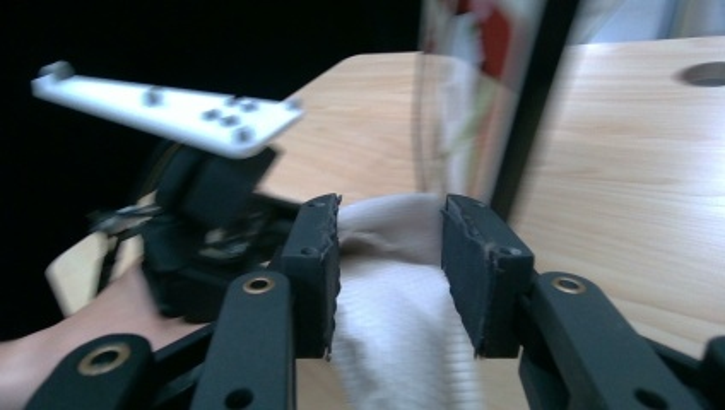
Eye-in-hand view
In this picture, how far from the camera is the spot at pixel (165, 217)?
15.6 centimetres.
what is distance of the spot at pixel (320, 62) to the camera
141.8 centimetres.
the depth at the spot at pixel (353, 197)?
36.6 centimetres.
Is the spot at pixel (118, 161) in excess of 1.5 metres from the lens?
No.
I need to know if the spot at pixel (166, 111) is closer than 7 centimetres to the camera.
No.
